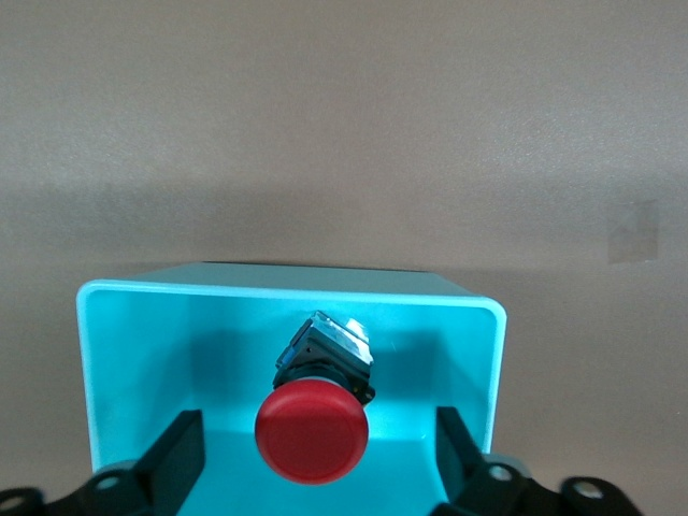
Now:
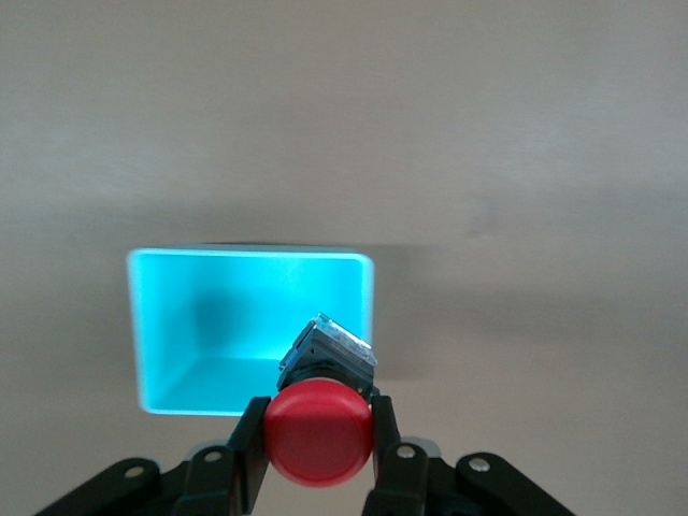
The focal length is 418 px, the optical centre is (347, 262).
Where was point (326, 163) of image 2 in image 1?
[399, 143]
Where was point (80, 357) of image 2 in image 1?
[17, 424]
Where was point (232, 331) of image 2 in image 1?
[246, 393]
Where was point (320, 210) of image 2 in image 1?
[387, 215]
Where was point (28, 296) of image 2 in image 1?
out of view
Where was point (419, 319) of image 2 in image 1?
[526, 382]
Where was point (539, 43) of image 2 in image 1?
out of view
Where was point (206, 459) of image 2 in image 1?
on the gripper
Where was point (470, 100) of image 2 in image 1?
[634, 46]
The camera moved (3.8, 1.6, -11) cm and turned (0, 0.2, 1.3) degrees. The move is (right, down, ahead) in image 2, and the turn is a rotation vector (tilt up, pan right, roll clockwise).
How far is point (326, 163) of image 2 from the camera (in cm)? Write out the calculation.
Same point in image 1: (399, 143)
Lens distortion: small
Corrected for the turn = (399, 143) rotated by (0, -0.2, -1.3) degrees = (395, 142)
Shift in x = 395 - 326 = 69 px
Pixels from centre = 395 - 347 = 48 px
Depth = (focal length × move right - pixels from centre × move ahead) / shift = (418 × 3.8 - 48 × (-11)) / 69 = (1588.4 - (-528)) / 69 = 2116.4 / 69 = 30.7 cm
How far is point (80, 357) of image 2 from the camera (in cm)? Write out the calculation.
Same point in image 1: (17, 424)
Lens distortion: small
Corrected for the turn = (17, 424) rotated by (0, -0.2, -1.3) degrees = (18, 432)
Shift in y = 432 - 357 = 75 px
Pixels from centre = 432 - 262 = 170 px
Depth = (focal length × move down - pixels from centre × move ahead) / shift = (418 × 1.6 - 170 × (-11)) / 75 = (668.8 - (-1870)) / 75 = 2538.8 / 75 = 33.9 cm
